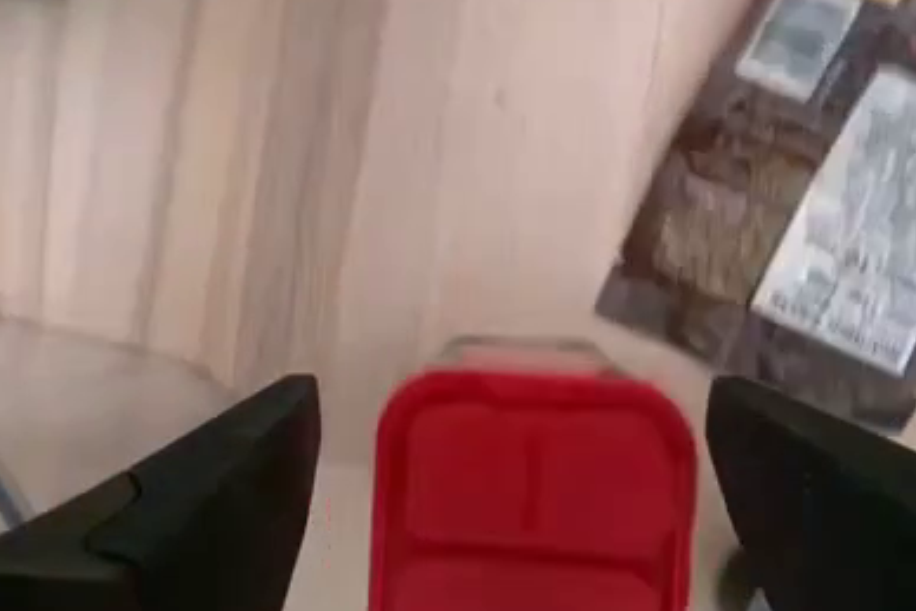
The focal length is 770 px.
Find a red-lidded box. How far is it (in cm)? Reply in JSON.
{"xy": [534, 451], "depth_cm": 10.4}
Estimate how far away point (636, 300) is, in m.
0.190
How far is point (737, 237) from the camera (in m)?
0.187
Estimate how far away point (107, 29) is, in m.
0.198
